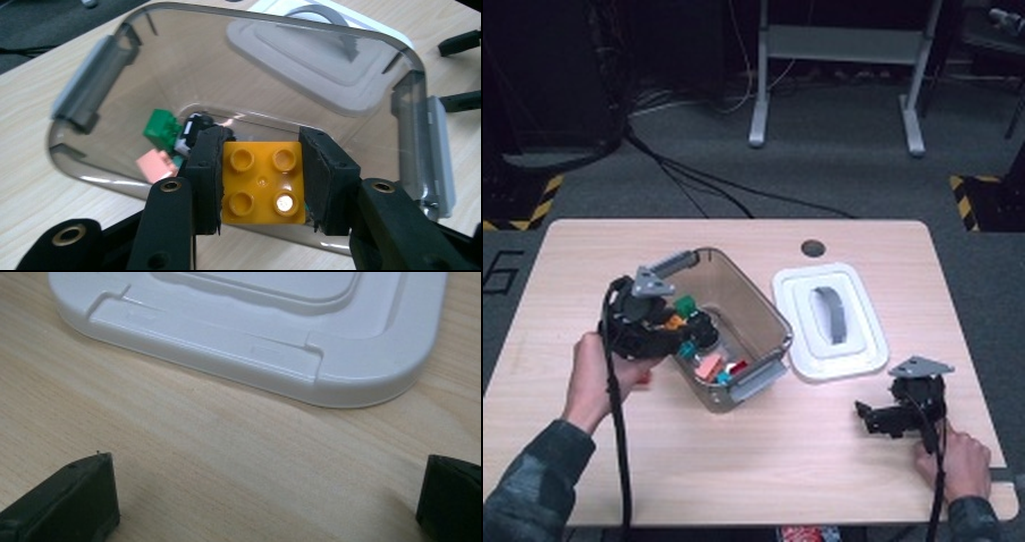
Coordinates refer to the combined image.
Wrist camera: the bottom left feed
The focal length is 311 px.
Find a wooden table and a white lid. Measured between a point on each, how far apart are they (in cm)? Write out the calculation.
Wooden table: pixel (237, 487), depth ≈ 10.1 cm
White lid: pixel (259, 342), depth ≈ 11.6 cm
Offset across the image ≈ 5.2 cm
Depth offset = 11.6 - 10.1 = 1.5 cm
Straight-line distance = √(offset across the image² + depth offset²) = √(5.2² + 1.5²) = 5.4 cm
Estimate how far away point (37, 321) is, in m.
0.137
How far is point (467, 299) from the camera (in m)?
0.142
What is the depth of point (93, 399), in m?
0.117
